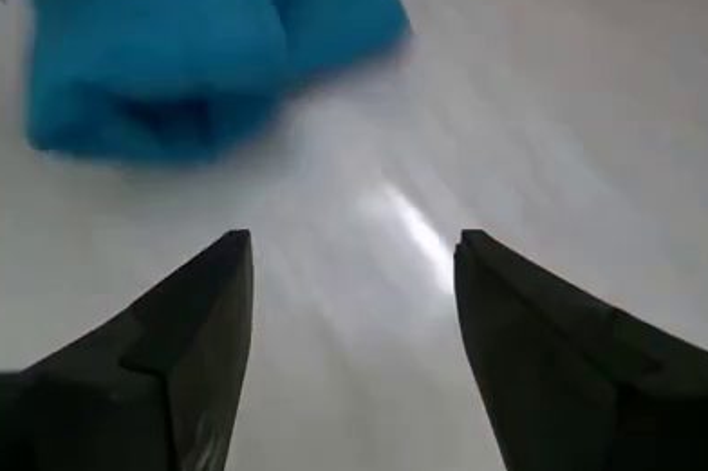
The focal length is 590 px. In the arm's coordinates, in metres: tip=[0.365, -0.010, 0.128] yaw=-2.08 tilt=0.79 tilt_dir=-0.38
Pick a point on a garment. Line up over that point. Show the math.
Garment: pixel (188, 13)
Where the gripper would land: (368, 343)
Error right in the image ≈ -0.064 m
Error up in the image ≈ 0.118 m
Image right, in the arm's axes = (cos(yaw), sin(yaw)) = (cos(-2.08), sin(-2.08)) = (-0.487, -0.873)
Image up, in the arm's axes = (-sin(yaw), cos(yaw)) = (0.873, -0.487)
Move = error right × image right + error up × image up = -0.064 × (-0.487, -0.873) + 0.118 × (0.873, -0.487) = (0.134, -0.002) m
Target = tip + move = (0.365, -0.010) + (0.134, -0.002) = (0.499, -0.012) m
Distance to move = √(0.134² + (-0.002)²) = 0.134 m
Lined up already (within 0.02 m)? 0.134 ≥ 0.02, so no
